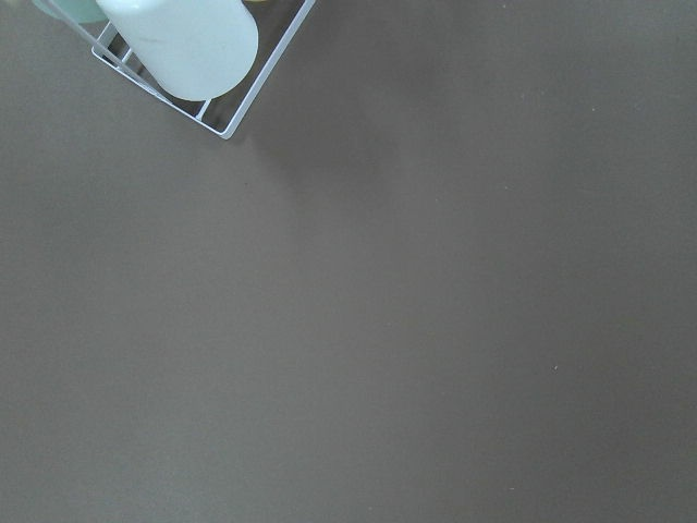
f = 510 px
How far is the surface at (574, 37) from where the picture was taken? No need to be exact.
397 mm

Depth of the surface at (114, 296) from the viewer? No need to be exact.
415 mm

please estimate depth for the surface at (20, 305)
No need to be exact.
419 mm

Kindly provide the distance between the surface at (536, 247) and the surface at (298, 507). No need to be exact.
278 mm

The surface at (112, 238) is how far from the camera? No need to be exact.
416 mm

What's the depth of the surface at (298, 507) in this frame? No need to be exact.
404 mm

